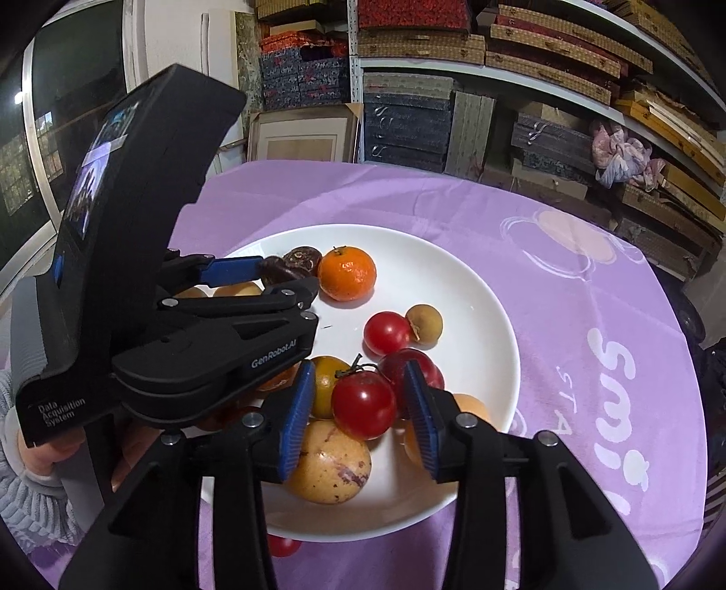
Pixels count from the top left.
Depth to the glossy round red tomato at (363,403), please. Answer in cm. 11.8 cm
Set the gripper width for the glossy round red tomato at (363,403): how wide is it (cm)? 3.0 cm
